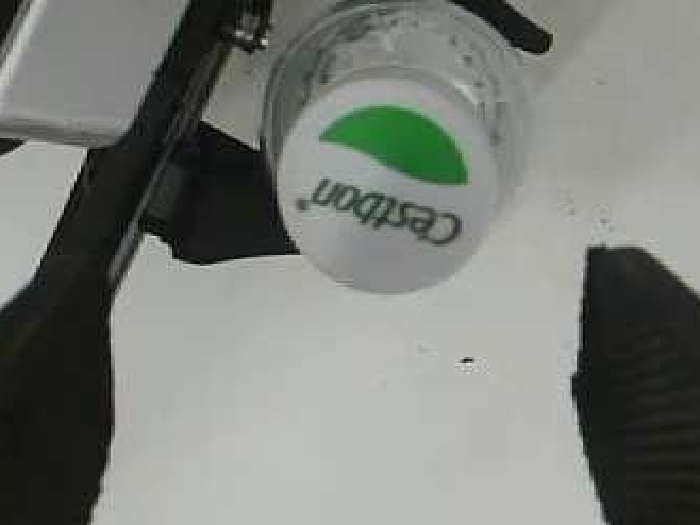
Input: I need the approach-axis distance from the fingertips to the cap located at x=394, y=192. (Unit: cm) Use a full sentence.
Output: The approach depth from the fingertips to the cap located at x=394, y=192 is about 2.9 cm.
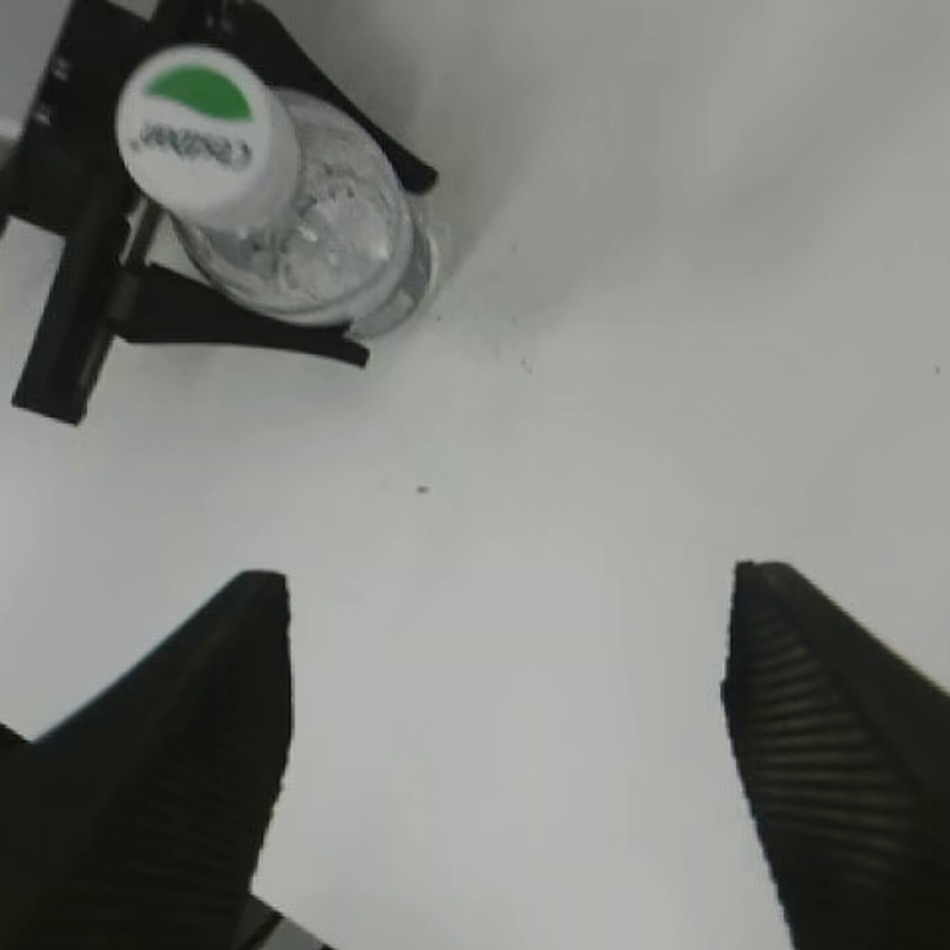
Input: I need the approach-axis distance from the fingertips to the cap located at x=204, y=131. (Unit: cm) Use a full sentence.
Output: The approach depth from the fingertips to the cap located at x=204, y=131 is about 10.1 cm.
